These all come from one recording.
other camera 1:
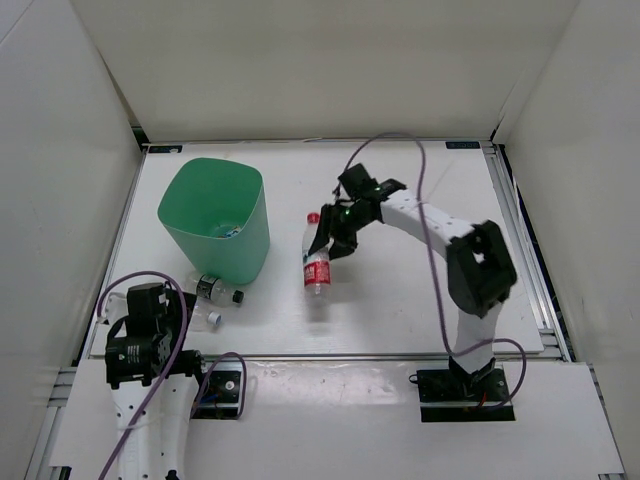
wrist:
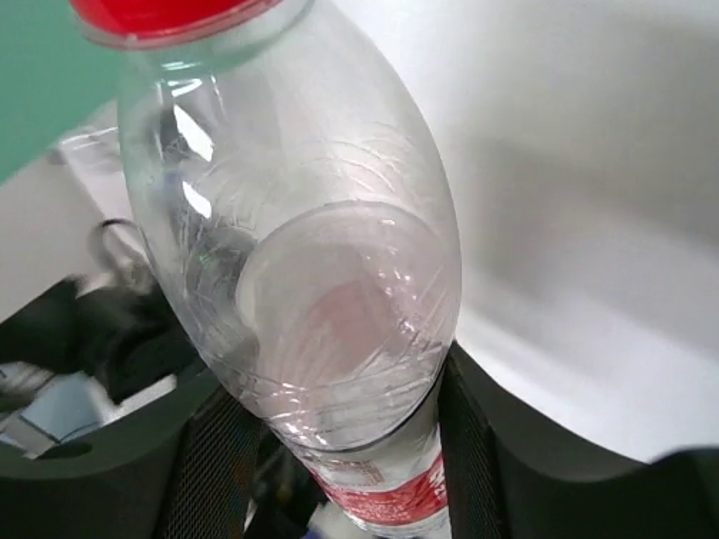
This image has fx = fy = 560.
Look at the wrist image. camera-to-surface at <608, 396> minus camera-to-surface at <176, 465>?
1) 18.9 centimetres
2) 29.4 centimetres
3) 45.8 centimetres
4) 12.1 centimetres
1)
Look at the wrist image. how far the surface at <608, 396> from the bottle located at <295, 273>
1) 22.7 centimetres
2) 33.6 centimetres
1)
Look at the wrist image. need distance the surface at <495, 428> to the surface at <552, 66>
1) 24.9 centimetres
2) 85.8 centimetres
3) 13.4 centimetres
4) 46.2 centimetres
3)
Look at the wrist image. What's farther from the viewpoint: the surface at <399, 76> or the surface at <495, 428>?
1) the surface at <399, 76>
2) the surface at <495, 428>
1)
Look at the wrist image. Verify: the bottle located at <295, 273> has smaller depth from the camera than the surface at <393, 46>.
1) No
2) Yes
2)
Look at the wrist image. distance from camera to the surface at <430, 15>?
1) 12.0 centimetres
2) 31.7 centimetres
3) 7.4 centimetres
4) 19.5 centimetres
4)
